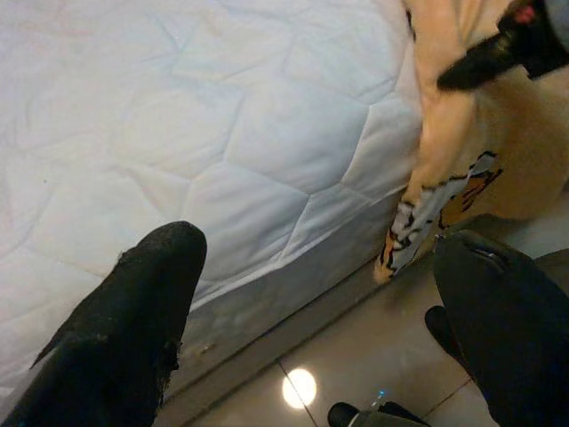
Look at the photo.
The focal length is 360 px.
(1) How far into the scene is the surface at column 31, row 66, counting from the camera in inches? Leave out the unit.
Solution: 16.2
(2) Is it the case that the surface at column 145, row 147 is closer to the camera than the surface at column 244, row 311? Answer yes or no.
Solution: Yes
(3) How far is the surface at column 19, row 25 from where the picture was taken in inches? Leave out the unit.
Solution: 17.7
(4) Estimate the camera's range to the surface at column 394, row 47. Report lengths in inches. Leave out the unit.
Solution: 14.1
